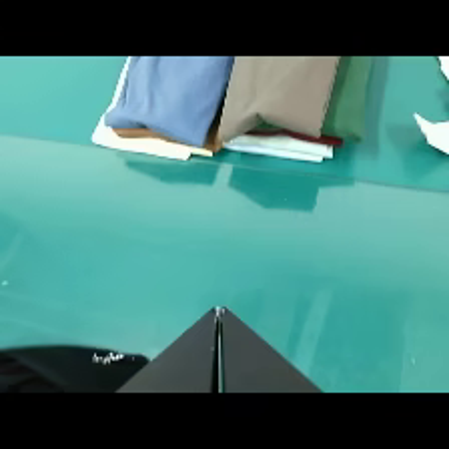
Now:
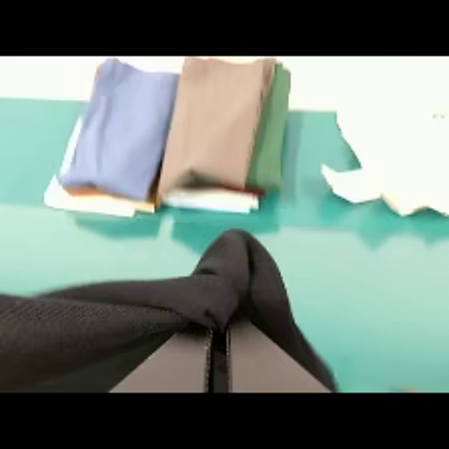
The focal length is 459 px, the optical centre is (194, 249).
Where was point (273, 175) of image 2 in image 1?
[354, 123]
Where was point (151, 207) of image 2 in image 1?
[209, 152]
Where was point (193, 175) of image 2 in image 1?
[259, 120]
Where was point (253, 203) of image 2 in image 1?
[327, 153]
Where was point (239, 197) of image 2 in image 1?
[311, 146]
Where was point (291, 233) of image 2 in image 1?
[370, 190]
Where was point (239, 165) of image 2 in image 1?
[316, 109]
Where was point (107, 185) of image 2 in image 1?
[159, 128]
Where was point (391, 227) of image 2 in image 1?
out of view
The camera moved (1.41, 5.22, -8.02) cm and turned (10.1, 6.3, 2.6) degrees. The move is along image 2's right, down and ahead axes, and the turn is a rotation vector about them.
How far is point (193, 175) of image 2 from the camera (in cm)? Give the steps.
Same point in image 1: (259, 120)
Lens distortion: small
With the camera's turn undone = (259, 120) rotated by (-10.1, -6.3, -2.6) degrees = (203, 203)
Parallax in y = 203 - 175 = 28 px
Pixels from centre = 203 - 249 = -46 px
Depth = (focal length * move down - pixels from centre * move ahead) / parallax = (459 * 5.22 - (-46) * (-8.02)) / 28 = (2395.98 - 368.92) / 28 = 2027.06 / 28 = 72.4 cm
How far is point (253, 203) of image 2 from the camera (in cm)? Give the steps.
Same point in image 1: (327, 153)
Lens distortion: small
With the camera's turn undone = (327, 153) rotated by (-10.1, -6.3, -2.6) degrees = (269, 232)
Parallax in y = 232 - 203 = 29 px
Pixels from centre = 232 - 249 = -17 px
Depth = (focal length * move down - pixels from centre * move ahead) / parallax = (459 * 5.22 - (-17) * (-8.02)) / 29 = (2395.98 - 136.34) / 29 = 2259.64 / 29 = 77.9 cm
